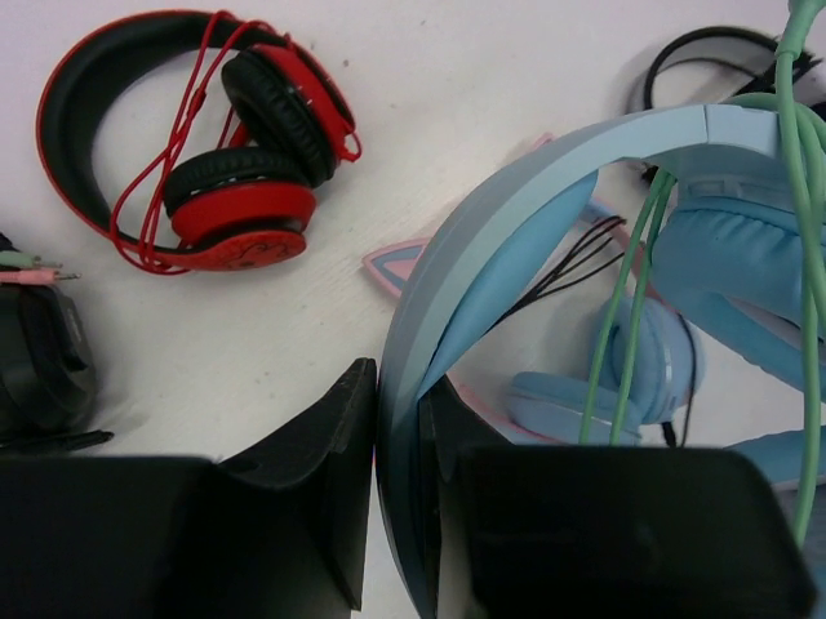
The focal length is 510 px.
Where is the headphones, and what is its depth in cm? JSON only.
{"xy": [239, 203], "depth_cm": 27.2}
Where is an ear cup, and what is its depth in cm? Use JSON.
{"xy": [267, 103], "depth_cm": 27.9}
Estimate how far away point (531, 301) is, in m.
0.38
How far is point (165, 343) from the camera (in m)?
0.34
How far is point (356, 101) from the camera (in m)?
0.37
